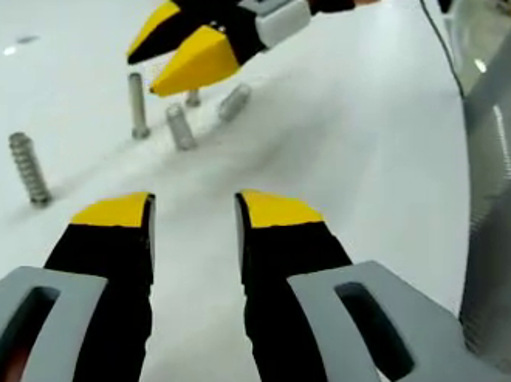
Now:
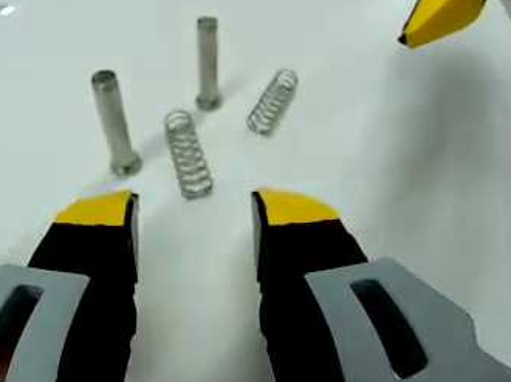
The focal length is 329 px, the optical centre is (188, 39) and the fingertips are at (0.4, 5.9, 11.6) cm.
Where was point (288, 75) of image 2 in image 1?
[245, 87]
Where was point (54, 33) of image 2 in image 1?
[79, 62]
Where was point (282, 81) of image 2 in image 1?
[242, 91]
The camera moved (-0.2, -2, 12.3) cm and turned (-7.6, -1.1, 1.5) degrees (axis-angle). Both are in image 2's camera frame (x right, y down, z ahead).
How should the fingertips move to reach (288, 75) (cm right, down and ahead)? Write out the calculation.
Same point in image 1: (245, 87)
Lens distortion: too large to triangulate
Depth ≈ 20.9 cm
Right of the camera ≈ 6.6 cm
Down from the camera ≈ 2.4 cm
Offset = (right, down, depth) - fingertips = (6.6, 2.4, 20.9) - (0.4, 5.9, 11.6) = (6.2, -3.5, 9.3) cm
If I closed now, would that point be between the fingertips? no
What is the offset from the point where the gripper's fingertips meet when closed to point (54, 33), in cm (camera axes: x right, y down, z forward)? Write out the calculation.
Same point in image 1: (79, 62)
Lens distortion: too large to triangulate
Depth ≈ 30.5 cm
Right of the camera ≈ -13.1 cm
Down from the camera ≈ -0.6 cm
Offset = (right, down, depth) - fingertips = (-13.1, -0.6, 30.5) - (0.4, 5.9, 11.6) = (-13.5, -6.5, 18.9) cm
If I closed now, would that point be between the fingertips? no
